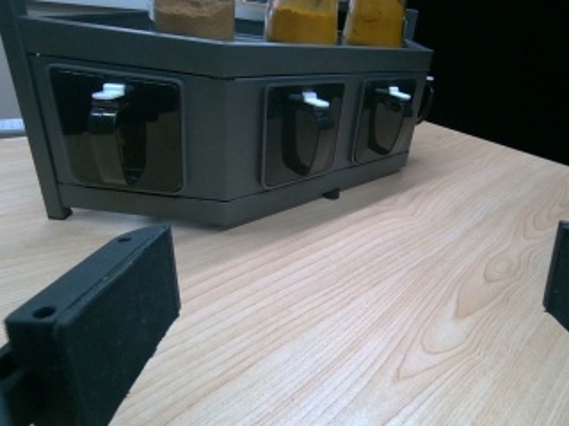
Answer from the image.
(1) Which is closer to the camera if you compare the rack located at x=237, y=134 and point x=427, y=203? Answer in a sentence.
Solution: The rack located at x=237, y=134 is nearer the lens.
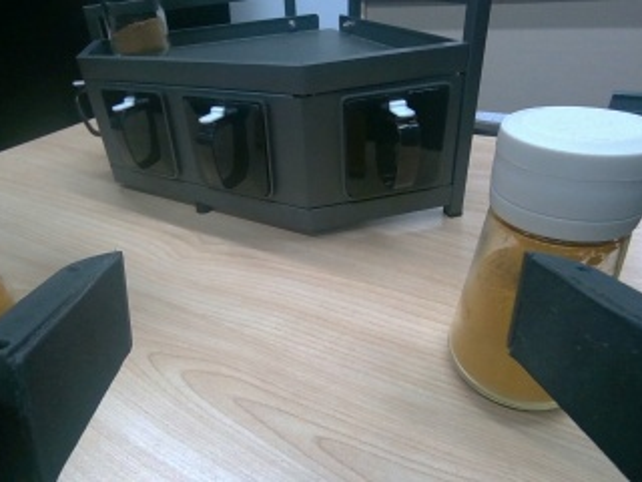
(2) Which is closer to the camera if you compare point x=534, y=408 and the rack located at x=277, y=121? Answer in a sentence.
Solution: Point x=534, y=408 is nearer the lens.
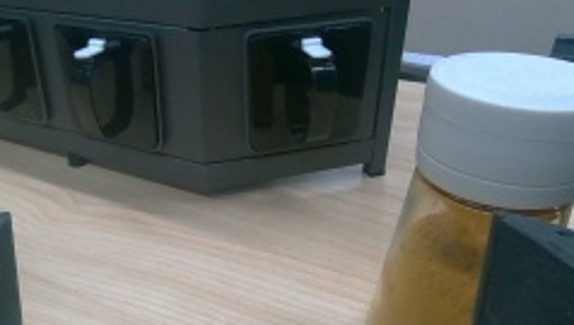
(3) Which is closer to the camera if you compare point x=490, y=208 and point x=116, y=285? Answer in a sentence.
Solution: Point x=490, y=208 is nearer the lens.
